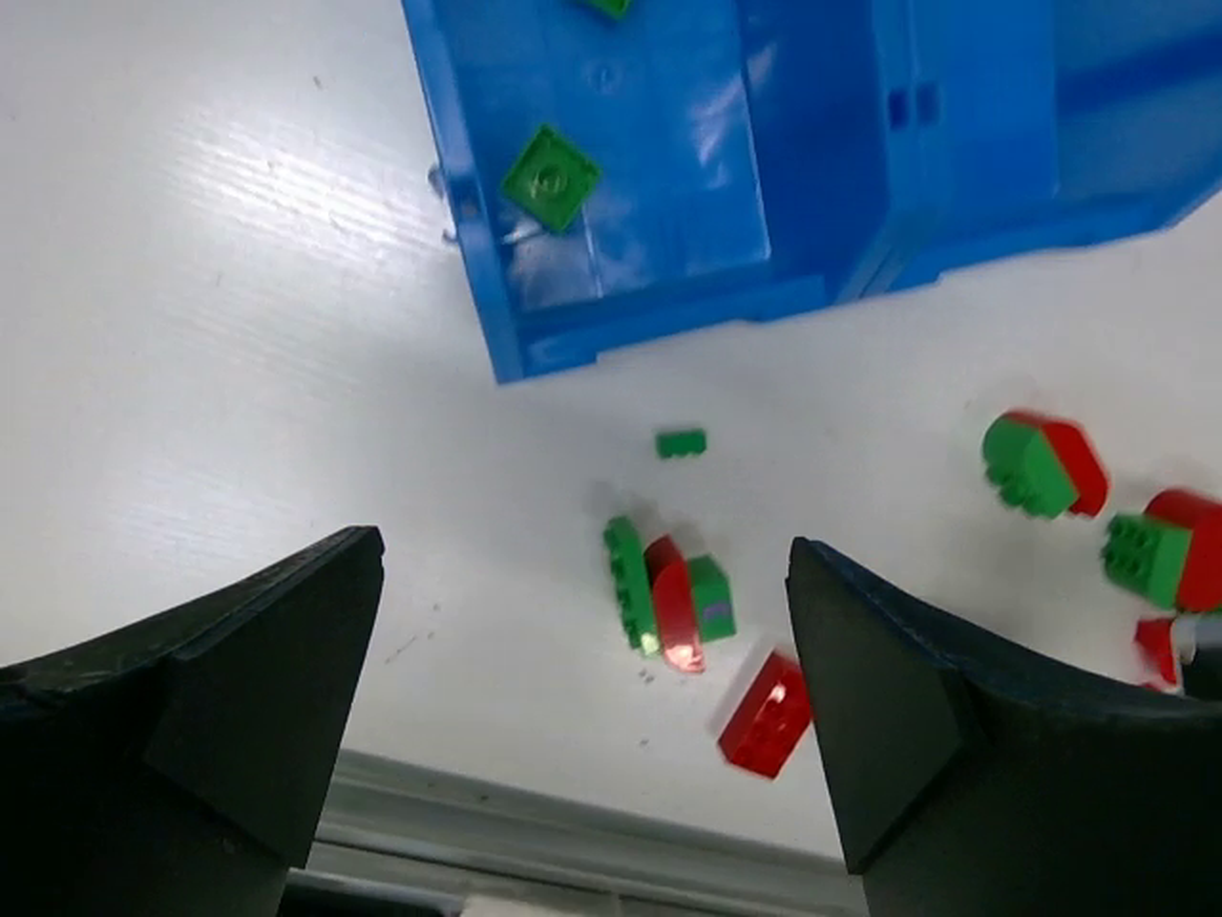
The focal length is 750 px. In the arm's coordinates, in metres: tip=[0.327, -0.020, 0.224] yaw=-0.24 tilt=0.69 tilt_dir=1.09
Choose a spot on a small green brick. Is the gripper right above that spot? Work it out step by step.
Small green brick: at (548, 182)
Spot straight below the gripper: (513, 407)
Offset right in the picture ≈ 0.015 m
Offset up in the picture ≈ 0.097 m
Picture right, in the arm's axes = (cos(yaw), sin(yaw)) = (cos(-0.24), sin(-0.24)) = (0.971, -0.238)
Picture up, in the arm's axes = (-sin(yaw), cos(yaw)) = (0.238, 0.971)
Move = offset right × picture right + offset up × picture up = 0.015 × (0.971, -0.238) + 0.097 × (0.238, 0.971) = (0.038, 0.091) m
Goal = tip + move = (0.327, -0.020) + (0.038, 0.091) = (0.365, 0.071) m
Length of the move = √(0.038² + 0.091²) = 0.099 m
Lined up (within 0.02 m)? 0.099 ≥ 0.02, so no
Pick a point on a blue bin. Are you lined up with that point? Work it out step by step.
Blue bin: at (804, 153)
Spot straight below the gripper: (513, 407)
Offset right in the picture ≈ 0.113 m
Offset up in the picture ≈ 0.107 m
Picture right, in the arm's axes = (cos(yaw), sin(yaw)) = (cos(-0.24), sin(-0.24)) = (0.971, -0.238)
Picture up, in the arm's axes = (-sin(yaw), cos(yaw)) = (0.238, 0.971)
Move = offset right × picture right + offset up × picture up = 0.113 × (0.971, -0.238) + 0.107 × (0.238, 0.971) = (0.135, 0.077) m
Goal = tip + move = (0.327, -0.020) + (0.135, 0.077) = (0.462, 0.057) m
Length of the move = √(0.135² + 0.077²) = 0.155 m
Lined up (within 0.02 m)? 0.155 ≥ 0.02, so no
